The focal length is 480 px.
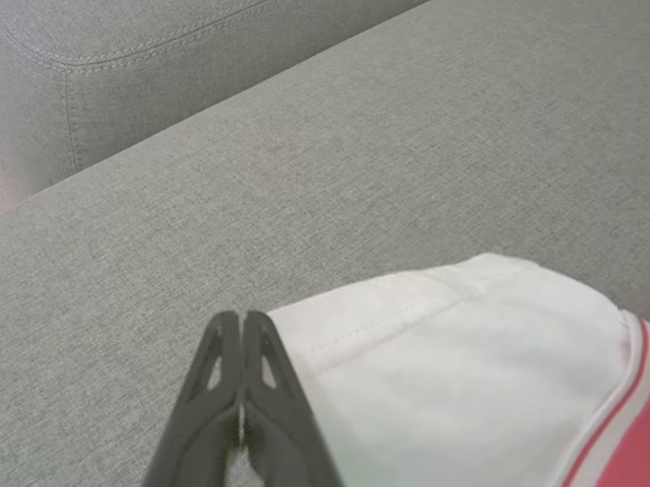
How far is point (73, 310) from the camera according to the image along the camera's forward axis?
195mm

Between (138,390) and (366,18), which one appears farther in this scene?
(366,18)

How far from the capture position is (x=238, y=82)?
405 mm

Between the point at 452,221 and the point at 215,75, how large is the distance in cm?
24.4

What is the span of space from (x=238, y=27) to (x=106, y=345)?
0.295 m

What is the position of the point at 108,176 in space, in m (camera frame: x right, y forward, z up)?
(-0.119, 0.255, 0.038)

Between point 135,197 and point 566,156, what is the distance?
22.3 centimetres

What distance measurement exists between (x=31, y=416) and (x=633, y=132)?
32.9 centimetres

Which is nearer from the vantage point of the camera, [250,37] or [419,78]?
[419,78]

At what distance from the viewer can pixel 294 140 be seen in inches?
10.63

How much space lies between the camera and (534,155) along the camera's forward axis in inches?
10.71

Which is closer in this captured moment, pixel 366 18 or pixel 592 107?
pixel 592 107

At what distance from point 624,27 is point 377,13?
198mm

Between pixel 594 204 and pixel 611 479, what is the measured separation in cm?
13.6

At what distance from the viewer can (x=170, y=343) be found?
0.191 metres

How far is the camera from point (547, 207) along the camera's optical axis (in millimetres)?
252

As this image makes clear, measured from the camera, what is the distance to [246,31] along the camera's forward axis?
0.394 meters

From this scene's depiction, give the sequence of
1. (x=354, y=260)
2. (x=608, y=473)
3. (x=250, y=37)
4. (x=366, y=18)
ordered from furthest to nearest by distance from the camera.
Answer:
1. (x=366, y=18)
2. (x=250, y=37)
3. (x=354, y=260)
4. (x=608, y=473)

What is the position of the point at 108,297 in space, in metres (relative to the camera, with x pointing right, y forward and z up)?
(-0.096, 0.201, -0.023)

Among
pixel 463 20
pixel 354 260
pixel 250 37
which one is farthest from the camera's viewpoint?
pixel 250 37

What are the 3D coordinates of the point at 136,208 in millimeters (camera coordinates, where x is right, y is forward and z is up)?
(-96, 236, 18)

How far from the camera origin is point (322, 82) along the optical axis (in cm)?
30.8

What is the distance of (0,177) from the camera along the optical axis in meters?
0.630
